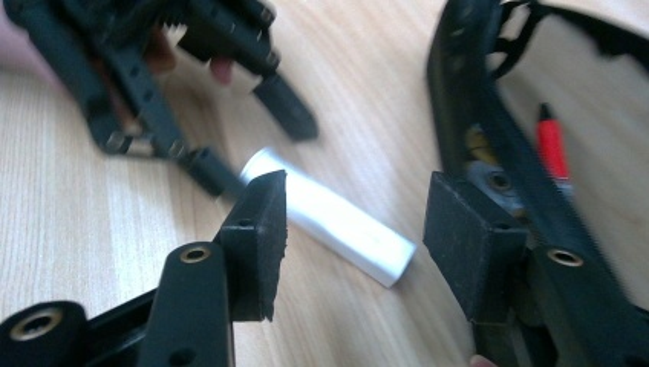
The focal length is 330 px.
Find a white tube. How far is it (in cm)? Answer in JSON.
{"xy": [339, 225], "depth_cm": 15.8}
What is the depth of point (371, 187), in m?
0.19
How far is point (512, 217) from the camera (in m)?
0.07
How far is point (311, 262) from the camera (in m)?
0.17
